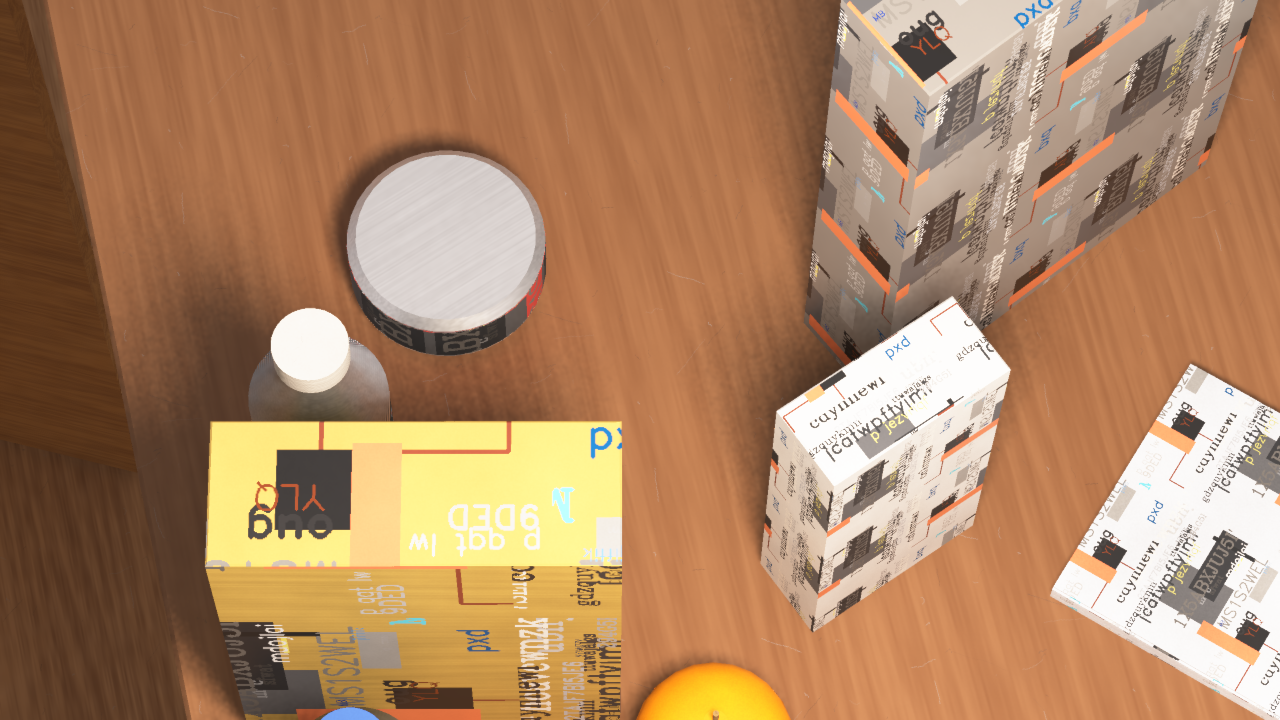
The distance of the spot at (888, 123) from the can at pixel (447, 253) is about twenty-eight centimetres.
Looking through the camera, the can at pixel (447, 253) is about one hundred seventy-five centimetres away.
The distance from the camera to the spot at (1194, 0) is one hundred sixty centimetres.
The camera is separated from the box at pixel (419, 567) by one hundred fifty-two centimetres.
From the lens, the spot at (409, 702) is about one hundred sixty-seven centimetres away.
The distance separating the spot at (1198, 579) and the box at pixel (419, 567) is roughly thirty-seven centimetres.
